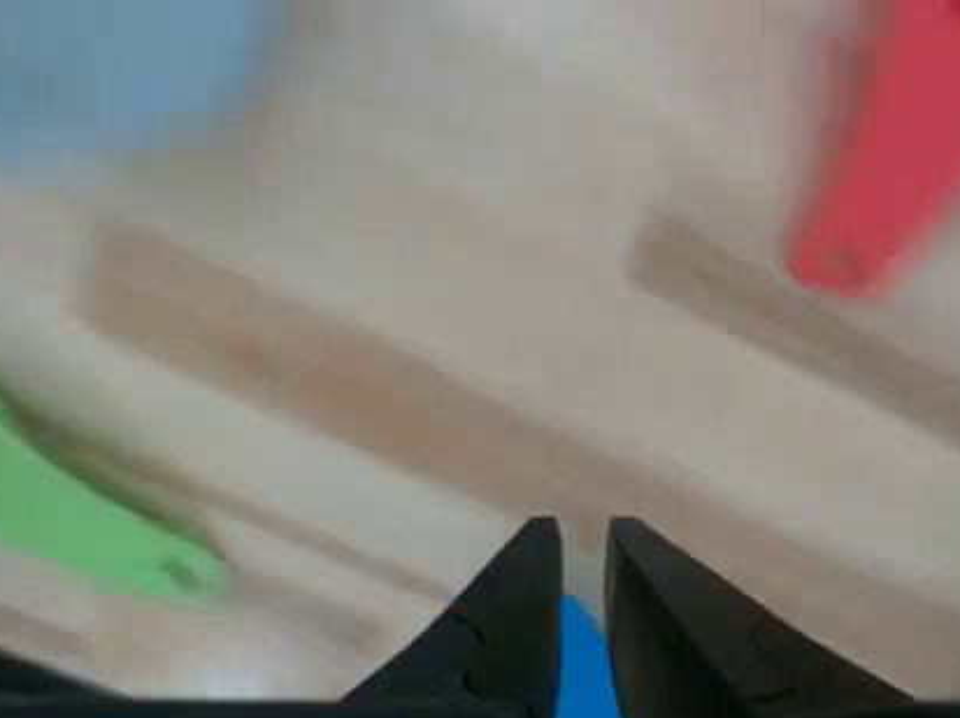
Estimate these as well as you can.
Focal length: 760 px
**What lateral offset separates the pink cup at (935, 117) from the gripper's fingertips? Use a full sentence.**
To line the gripper up with the pink cup at (935, 117), it needs to move 3.9 inches right.

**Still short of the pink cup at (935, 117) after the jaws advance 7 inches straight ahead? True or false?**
False

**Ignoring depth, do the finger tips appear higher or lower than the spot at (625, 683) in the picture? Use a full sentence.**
The finger tips are higher in the picture.

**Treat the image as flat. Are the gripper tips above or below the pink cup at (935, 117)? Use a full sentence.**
In the image, the gripper tips are below the pink cup at (935, 117).

